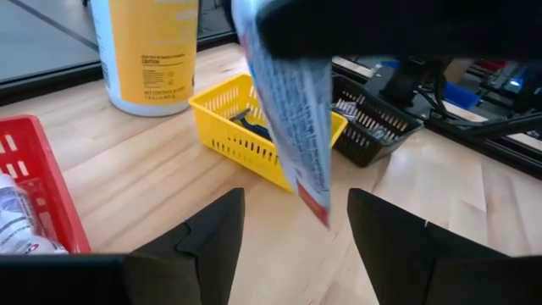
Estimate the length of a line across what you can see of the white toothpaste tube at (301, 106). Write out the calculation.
Real size ≈ 2.2 cm
Edge pixels: (266, 118), (331, 97)
Size in pixels = √((331 − 266)² + (118 − 97)²) = 68 px
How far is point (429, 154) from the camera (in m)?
0.421
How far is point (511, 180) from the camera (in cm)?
41.6
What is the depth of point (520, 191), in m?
0.398
